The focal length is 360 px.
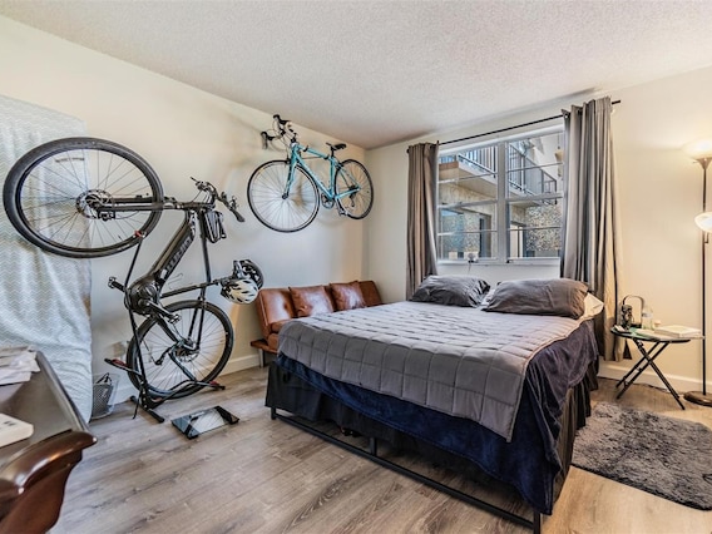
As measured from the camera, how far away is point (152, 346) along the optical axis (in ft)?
9.87

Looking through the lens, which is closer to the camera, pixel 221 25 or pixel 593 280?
pixel 221 25

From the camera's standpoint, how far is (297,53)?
2689 mm

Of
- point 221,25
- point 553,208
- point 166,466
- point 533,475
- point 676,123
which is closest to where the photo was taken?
point 533,475

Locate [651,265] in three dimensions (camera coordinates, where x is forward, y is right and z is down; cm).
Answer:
(296, 254, -2)

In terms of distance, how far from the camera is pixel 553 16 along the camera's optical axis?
7.19 ft

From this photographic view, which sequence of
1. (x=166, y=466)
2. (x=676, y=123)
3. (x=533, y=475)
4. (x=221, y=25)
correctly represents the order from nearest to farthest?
(x=533, y=475) → (x=166, y=466) → (x=221, y=25) → (x=676, y=123)

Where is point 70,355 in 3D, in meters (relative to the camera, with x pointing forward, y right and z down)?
(2.45, -1.87, 0.58)

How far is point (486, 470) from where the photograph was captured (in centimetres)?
149

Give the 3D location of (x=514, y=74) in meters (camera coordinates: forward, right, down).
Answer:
(2.91, 1.32, -1.60)

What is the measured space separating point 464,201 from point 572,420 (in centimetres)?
287

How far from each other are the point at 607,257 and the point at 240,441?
10.5 feet

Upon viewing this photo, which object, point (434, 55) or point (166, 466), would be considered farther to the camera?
point (434, 55)

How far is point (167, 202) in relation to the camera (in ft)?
8.90

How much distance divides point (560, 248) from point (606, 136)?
1.04 meters

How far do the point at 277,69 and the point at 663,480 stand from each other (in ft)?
11.9

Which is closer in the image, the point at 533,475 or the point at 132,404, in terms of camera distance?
the point at 533,475

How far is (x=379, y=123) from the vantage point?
405 cm

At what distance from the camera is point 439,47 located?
256cm

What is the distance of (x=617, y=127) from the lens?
3.11 metres

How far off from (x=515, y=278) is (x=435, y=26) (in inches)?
97.4

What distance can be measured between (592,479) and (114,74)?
162 inches

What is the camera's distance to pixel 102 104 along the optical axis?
2.82 meters
